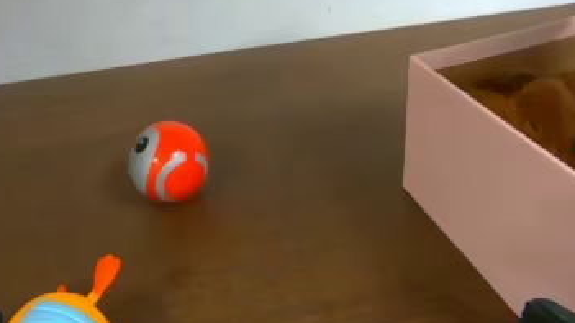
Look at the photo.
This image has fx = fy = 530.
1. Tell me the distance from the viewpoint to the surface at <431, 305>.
12.0 inches
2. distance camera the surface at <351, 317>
11.9 inches
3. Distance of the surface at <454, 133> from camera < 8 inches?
No
